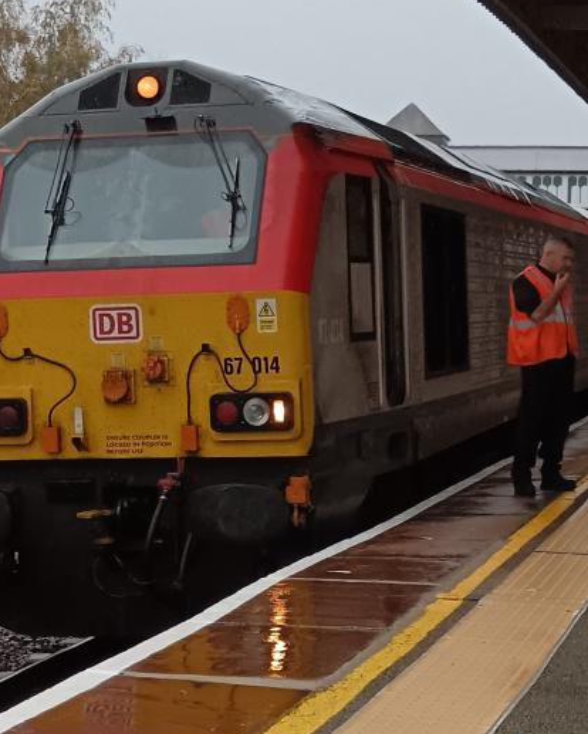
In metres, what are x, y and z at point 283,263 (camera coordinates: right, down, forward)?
(-0.05, -0.52, 8.65)

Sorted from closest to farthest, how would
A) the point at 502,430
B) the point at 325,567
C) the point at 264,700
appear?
the point at 264,700 → the point at 325,567 → the point at 502,430

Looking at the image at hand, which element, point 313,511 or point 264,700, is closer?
point 264,700

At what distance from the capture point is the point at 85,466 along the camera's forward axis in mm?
8916

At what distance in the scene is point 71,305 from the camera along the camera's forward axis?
8.95 m

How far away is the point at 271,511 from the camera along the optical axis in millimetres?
8495

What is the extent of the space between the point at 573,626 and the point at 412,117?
108ft

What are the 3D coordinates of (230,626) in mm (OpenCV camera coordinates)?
(-254, 1043, 6982)

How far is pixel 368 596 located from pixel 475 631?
2.66 feet

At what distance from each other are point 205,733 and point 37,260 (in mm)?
4280

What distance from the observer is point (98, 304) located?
29.2ft

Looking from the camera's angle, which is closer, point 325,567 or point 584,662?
point 584,662

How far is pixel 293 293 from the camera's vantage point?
340 inches

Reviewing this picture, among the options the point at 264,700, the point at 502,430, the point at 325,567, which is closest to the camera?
the point at 264,700

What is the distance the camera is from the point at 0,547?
891 centimetres

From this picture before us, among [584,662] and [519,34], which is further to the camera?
[519,34]

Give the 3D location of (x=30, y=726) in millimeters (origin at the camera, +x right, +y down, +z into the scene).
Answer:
(-824, 1123, 5431)

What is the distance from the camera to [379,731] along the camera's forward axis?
17.5 ft

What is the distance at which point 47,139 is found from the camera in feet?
30.7

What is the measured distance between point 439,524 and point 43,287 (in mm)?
2667

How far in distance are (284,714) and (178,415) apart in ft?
11.1

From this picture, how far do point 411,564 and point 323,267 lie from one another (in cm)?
162

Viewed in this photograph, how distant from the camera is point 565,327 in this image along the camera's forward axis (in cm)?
1121
